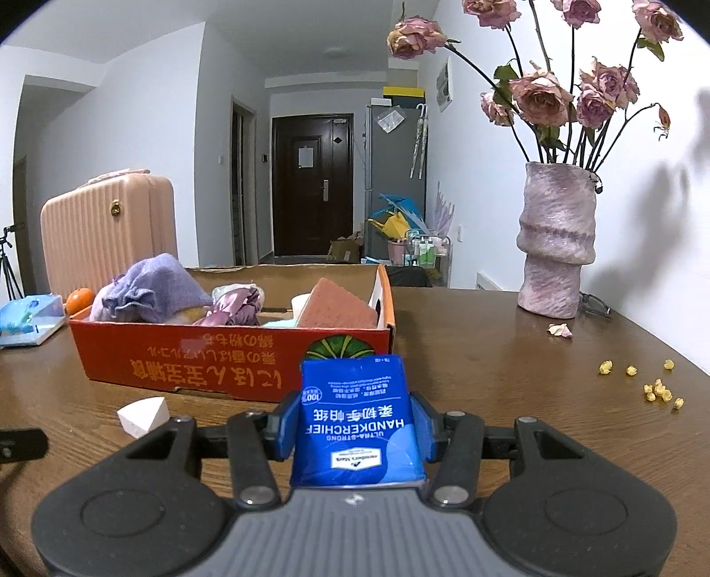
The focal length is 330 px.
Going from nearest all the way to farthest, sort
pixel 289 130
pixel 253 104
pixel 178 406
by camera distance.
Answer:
pixel 178 406
pixel 253 104
pixel 289 130

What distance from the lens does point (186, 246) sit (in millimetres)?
2604

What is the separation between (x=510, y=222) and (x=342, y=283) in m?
0.93

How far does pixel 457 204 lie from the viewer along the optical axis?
5.961 feet

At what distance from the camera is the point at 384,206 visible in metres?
2.85

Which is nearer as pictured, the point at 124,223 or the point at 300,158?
the point at 124,223

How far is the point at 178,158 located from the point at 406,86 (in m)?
2.50

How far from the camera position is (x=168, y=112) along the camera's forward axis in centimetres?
212.2

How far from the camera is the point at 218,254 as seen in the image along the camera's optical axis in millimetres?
3086

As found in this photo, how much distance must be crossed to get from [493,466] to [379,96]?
4.97 metres

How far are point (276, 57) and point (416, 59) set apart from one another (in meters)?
1.65

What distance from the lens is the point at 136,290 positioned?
262 millimetres

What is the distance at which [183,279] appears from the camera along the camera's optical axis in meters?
0.32

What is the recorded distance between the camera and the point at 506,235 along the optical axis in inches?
44.78

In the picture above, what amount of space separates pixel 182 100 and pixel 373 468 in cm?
316.9

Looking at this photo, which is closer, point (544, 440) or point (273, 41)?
point (544, 440)

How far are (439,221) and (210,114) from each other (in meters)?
2.31

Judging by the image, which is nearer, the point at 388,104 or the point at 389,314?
the point at 389,314

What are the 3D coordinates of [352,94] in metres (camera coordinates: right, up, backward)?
(-0.050, 3.205, -3.901)

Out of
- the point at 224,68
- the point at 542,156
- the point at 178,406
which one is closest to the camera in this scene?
the point at 178,406

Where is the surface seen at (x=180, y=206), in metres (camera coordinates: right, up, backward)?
(-1.523, 0.995, -2.462)

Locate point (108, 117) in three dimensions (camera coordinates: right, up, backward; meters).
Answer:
(-2.420, 1.986, -2.063)

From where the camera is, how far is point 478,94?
48.99 inches
